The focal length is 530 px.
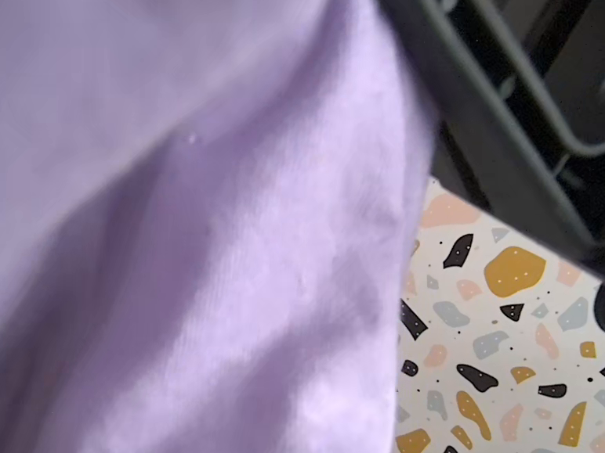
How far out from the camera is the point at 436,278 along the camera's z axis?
27.64 inches

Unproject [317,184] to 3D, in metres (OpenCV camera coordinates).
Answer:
(0.002, -0.005, 0.079)

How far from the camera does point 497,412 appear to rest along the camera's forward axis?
68.6 cm

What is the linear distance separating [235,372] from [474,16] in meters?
0.061

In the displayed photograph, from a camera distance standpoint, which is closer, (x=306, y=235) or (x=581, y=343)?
(x=306, y=235)

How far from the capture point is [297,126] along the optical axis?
7.6 cm

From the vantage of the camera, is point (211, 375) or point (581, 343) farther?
point (581, 343)

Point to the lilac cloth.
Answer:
[75, 205]

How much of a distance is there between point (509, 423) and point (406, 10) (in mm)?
702

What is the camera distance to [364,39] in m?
0.080

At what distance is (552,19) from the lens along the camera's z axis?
109 millimetres

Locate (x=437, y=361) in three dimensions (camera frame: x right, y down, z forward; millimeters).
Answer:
(176, 172, 708)

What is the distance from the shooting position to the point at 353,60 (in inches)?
3.09

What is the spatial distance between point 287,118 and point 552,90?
0.176ft

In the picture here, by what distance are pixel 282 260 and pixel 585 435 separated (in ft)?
2.315

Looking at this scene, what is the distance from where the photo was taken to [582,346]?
25.51 inches

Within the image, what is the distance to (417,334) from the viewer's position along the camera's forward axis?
2.348 ft
